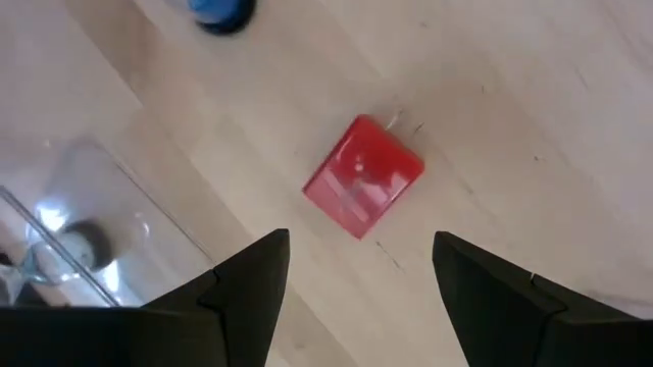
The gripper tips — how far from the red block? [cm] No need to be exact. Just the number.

7

